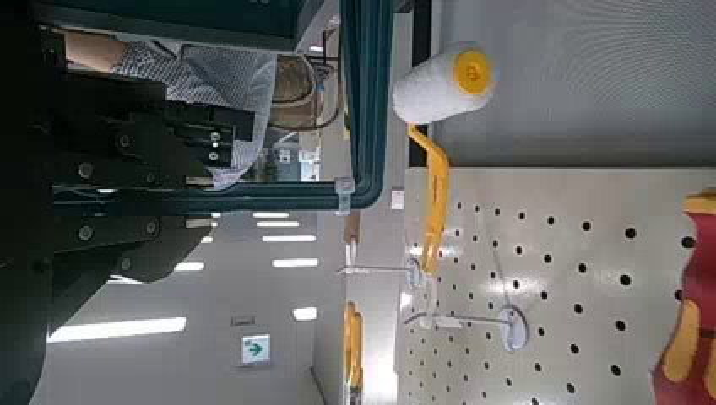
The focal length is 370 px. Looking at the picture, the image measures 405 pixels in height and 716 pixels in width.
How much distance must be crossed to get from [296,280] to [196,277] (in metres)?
0.776

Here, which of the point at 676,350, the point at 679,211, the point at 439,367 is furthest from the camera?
the point at 439,367

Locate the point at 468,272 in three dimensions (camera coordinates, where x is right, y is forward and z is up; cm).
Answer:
(10.8, 36.7, -6.6)

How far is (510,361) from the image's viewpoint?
12.23 inches

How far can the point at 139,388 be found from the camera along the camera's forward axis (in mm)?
2438

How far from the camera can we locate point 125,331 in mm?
2564

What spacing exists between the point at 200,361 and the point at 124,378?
0.474m

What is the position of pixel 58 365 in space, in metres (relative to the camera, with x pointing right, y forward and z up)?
(-1.981, 2.387, -1.044)

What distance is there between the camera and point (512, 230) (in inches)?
12.20

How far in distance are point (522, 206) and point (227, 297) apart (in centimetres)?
289.9

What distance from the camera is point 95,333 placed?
2508 mm

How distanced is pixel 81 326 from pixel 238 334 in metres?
1.047

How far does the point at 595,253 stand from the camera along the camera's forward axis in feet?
0.791

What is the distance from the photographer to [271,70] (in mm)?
1191

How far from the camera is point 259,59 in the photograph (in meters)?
1.130

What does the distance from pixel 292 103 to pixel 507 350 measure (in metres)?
1.356

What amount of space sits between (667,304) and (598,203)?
0.229 feet

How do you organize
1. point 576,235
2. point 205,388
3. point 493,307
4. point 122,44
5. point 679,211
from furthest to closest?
1. point 205,388
2. point 122,44
3. point 493,307
4. point 576,235
5. point 679,211

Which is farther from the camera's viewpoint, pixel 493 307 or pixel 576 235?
pixel 493 307

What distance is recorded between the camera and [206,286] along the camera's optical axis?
285.1 centimetres

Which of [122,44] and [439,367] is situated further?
[122,44]

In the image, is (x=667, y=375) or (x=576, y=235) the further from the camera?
(x=576, y=235)

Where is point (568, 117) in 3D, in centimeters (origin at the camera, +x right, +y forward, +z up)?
(16.8, 29.5, 7.3)
